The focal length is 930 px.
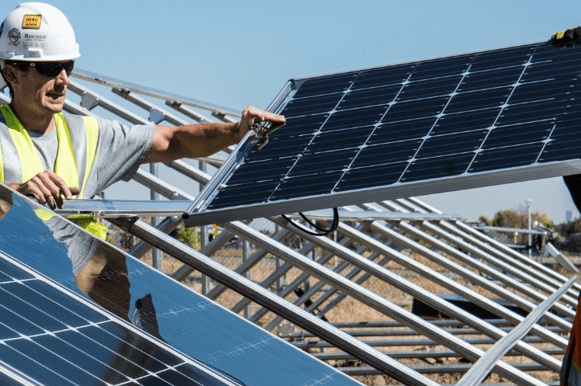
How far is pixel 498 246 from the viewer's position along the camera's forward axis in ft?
43.5

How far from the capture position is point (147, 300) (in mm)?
3494

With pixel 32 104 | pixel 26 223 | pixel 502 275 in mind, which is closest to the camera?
pixel 26 223

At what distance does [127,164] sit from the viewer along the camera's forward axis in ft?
15.1

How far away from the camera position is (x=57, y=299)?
296cm

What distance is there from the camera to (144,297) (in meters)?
3.52

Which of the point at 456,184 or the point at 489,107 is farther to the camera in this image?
the point at 489,107

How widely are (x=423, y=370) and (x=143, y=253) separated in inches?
123

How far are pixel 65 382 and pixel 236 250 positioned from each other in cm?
3361

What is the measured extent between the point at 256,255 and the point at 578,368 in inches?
242

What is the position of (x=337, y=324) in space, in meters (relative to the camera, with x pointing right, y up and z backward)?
(0.65, -1.83, -13.09)

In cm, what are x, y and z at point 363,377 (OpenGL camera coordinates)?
(85, -216, -1105)

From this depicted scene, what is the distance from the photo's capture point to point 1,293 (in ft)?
8.93

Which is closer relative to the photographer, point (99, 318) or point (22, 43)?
point (99, 318)

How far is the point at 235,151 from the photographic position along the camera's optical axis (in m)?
4.54

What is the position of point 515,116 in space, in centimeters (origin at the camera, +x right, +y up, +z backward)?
(94, 32, -407)

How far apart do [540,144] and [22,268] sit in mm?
1994

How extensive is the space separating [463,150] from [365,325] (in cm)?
890

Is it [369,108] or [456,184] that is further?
[369,108]

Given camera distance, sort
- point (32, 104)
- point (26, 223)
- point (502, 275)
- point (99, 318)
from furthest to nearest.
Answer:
point (502, 275) > point (32, 104) > point (26, 223) > point (99, 318)

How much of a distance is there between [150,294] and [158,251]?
5324 millimetres

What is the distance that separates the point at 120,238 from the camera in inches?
700

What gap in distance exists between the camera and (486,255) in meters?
11.4
